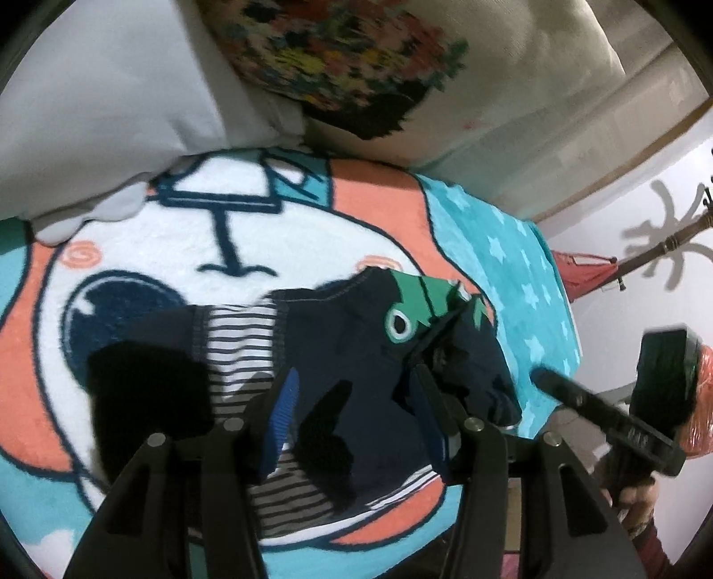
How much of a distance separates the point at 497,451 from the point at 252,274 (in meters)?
0.17

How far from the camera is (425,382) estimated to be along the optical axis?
0.10 m

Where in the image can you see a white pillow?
[102,102]

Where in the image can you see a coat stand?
[669,250]

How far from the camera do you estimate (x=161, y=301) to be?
13.6cm

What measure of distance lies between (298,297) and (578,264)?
958 millimetres

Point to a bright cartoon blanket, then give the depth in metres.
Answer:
(178,240), 0.152 metres

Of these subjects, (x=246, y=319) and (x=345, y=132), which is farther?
(x=345, y=132)

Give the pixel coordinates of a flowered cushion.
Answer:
(338, 58)

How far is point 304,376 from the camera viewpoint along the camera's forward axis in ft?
0.49

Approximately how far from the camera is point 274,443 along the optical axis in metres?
0.07

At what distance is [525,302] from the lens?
389 mm

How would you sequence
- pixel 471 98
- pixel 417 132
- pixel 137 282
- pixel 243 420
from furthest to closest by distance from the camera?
pixel 417 132 > pixel 471 98 > pixel 137 282 > pixel 243 420

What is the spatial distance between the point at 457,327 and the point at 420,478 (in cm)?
12.1

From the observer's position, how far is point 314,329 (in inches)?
6.54

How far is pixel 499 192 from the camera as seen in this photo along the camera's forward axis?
457 millimetres

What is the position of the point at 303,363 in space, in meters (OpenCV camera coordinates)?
(-0.030, 0.037, 0.154)

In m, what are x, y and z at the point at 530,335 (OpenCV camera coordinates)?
(0.272, 0.055, 0.361)

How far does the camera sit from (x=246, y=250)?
0.18 metres

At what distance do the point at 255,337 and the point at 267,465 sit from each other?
88mm

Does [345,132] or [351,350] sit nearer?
[351,350]
